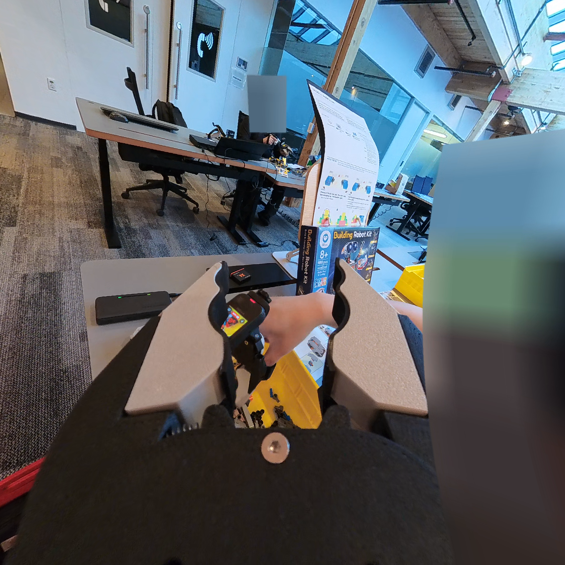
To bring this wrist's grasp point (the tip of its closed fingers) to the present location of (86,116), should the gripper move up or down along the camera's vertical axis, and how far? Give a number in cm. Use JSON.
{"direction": "up", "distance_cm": 90.2}

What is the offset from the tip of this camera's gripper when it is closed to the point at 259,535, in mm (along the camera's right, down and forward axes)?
(-3, 56, -113)

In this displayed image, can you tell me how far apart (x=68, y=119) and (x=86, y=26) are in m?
1.079

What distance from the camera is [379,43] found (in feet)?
13.942

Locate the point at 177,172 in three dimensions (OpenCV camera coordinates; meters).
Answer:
(-1.015, -1.058, 2.288)

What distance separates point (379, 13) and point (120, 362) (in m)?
6.153

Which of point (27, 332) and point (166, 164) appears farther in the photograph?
point (166, 164)

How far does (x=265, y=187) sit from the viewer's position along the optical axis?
82.98 inches

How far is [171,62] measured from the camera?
329.9 cm

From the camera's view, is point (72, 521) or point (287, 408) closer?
point (72, 521)

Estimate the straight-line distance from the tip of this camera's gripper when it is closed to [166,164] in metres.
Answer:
1.675

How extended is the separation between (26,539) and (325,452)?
5.6 centimetres

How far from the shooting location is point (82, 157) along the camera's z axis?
2.654 m

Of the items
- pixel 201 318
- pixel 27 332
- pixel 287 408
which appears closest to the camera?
pixel 201 318

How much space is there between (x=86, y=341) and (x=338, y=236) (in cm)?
123.3

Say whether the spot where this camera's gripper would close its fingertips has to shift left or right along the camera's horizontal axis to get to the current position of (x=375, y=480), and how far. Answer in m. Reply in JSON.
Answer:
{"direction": "right", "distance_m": 0.018}

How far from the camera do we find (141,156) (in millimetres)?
1381

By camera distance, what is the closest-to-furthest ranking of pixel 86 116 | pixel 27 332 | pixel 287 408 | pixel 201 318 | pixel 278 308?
pixel 201 318, pixel 278 308, pixel 287 408, pixel 27 332, pixel 86 116

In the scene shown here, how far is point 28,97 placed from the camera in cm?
287.6

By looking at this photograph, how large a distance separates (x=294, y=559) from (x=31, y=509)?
5.0cm

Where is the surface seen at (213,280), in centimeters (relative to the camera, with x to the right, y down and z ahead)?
(-3.2, -0.1, 11.2)

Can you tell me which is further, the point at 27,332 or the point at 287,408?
the point at 27,332

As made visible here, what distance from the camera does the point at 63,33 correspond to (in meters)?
2.730

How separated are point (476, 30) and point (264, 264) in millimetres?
6908

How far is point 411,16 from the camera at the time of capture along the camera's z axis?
425.3 cm

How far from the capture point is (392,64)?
184.47 inches

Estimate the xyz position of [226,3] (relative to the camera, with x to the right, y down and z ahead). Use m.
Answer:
(-0.773, -3.871, 3.284)
